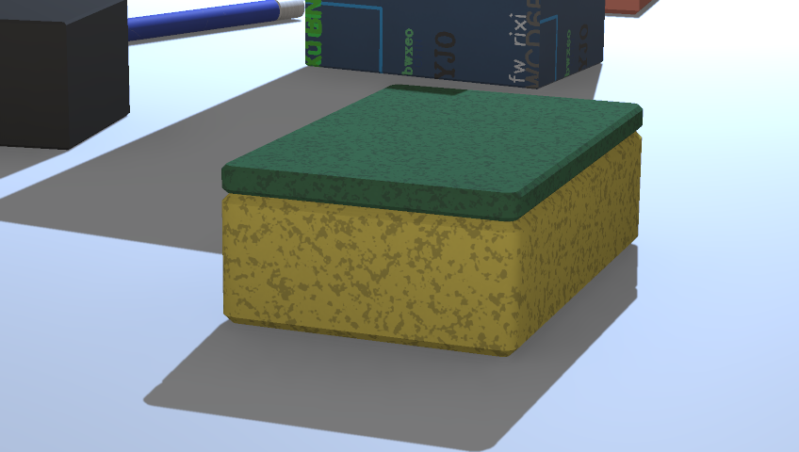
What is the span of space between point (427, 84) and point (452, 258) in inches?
11.79

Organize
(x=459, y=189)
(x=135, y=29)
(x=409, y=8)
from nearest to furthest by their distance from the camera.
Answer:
(x=459, y=189) < (x=409, y=8) < (x=135, y=29)

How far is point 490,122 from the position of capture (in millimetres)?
487

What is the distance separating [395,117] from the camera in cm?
49.2

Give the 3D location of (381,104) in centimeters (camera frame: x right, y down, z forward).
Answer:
(-0.4, -2.9, 50.6)

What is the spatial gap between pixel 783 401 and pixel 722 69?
1.193 feet

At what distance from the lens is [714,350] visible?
0.44 metres

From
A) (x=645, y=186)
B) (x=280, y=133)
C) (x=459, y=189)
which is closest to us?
(x=459, y=189)

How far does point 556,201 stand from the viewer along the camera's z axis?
0.45 m

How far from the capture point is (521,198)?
42.1 cm

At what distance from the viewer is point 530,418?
1.294ft

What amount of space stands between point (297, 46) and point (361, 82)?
0.08 m

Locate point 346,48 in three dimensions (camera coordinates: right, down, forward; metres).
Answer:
(-0.019, -0.063, 0.743)

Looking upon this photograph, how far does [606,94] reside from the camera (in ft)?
2.32

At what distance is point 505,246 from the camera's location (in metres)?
0.42

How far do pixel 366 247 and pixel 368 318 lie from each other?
0.01 meters

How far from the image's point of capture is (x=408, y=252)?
0.43m

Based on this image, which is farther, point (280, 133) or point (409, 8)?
point (409, 8)

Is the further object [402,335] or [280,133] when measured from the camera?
[280,133]

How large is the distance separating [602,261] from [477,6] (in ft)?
0.80

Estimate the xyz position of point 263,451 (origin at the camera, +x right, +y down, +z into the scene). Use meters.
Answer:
(-0.024, 0.041, 0.376)

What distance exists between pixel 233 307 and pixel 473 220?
59 millimetres

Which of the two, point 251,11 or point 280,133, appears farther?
point 251,11
